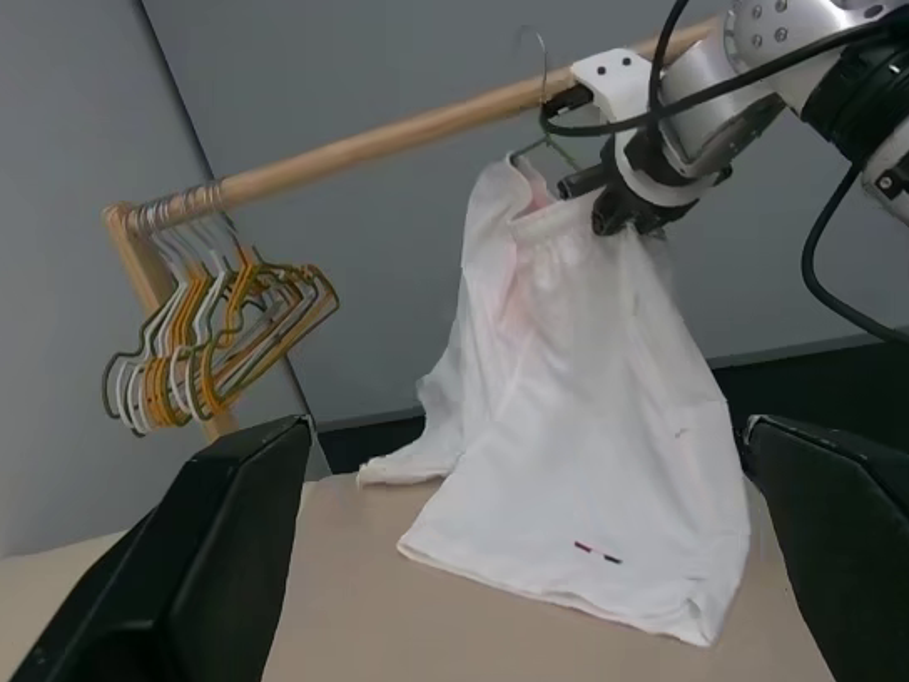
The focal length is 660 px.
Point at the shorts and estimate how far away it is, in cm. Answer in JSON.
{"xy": [577, 435], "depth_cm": 52.9}
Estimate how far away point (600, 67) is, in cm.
40.9
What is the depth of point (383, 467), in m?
0.632
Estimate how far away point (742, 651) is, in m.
0.327
